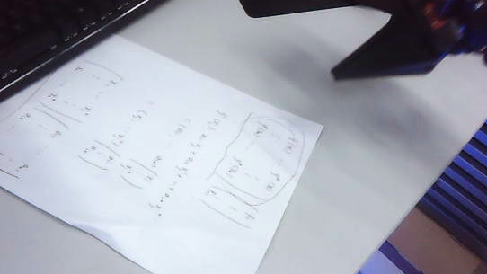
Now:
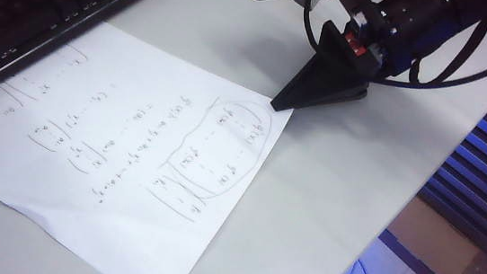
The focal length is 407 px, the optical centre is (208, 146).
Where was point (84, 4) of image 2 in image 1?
[84, 25]
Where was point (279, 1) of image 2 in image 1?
[275, 18]
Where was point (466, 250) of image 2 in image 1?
[468, 261]
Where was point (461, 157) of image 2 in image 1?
[460, 168]
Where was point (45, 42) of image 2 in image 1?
[45, 62]
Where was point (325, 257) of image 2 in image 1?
[323, 273]
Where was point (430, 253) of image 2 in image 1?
[432, 265]
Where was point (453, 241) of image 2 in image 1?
[454, 252]
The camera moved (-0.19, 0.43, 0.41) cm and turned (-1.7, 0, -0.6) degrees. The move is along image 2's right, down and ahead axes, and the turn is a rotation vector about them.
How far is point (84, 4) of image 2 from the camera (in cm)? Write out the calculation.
Same point in image 1: (84, 25)
Lens distortion: small
Without the rotation = (84, 25) rotated by (1.7, 0, 0.6) degrees = (84, 10)
Shift in y = 10 − 4 = 6 px, too small to triangulate
Estimated depth ≈ 40.7 cm
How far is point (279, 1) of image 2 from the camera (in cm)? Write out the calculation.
Same point in image 1: (275, 18)
Lens distortion: small
Without the rotation = (275, 18) rotated by (1.7, 0, 0.6) degrees = (277, 5)
Shift in y = 5 − 1 = 4 px, too small to triangulate
Estimated depth ≈ 49.9 cm
